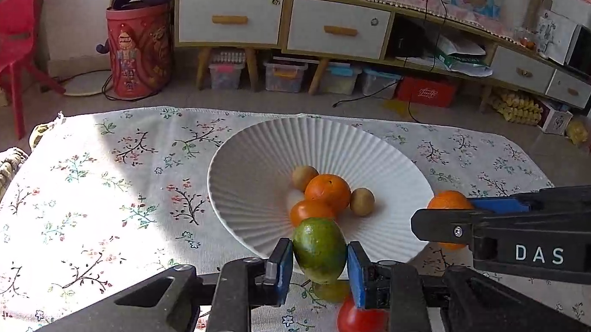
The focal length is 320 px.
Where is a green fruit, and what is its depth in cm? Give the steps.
Position in the image: (320, 251)
Endpoints: (317, 218), (321, 284)
Apparent size = √((321 − 317)² + (284 − 218)²) = 66 px
Actual size ≈ 3.3 cm
Distance = focal length × actual size / apparent size = 320 × 3.3 / 66 = 16.0 cm
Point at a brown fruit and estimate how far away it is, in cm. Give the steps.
Position in the image: (363, 201)
Endpoints: (360, 216), (364, 188)
Apparent size = √((364 − 360)² + (216 − 188)²) = 28 px
Actual size ≈ 2.7 cm
Distance = focal length × actual size / apparent size = 320 × 2.7 / 28 = 30.9 cm
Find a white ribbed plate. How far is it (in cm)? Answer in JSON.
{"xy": [251, 193], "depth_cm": 28.2}
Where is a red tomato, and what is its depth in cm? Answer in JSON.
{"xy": [353, 320], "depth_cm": 20.1}
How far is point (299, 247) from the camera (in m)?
0.151
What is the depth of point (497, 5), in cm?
127.7
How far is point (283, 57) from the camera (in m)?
1.157
